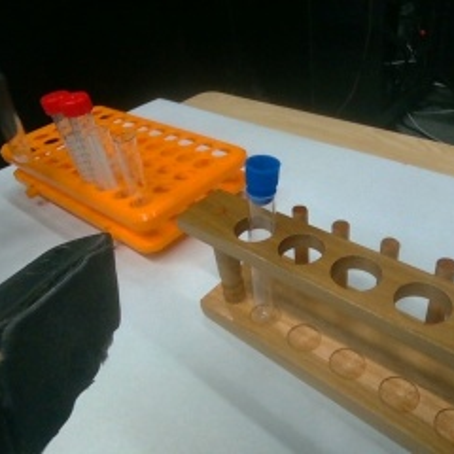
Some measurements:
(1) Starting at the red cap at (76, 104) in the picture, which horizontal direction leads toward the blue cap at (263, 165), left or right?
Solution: Right.
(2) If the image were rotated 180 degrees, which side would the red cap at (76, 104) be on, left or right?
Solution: Right.
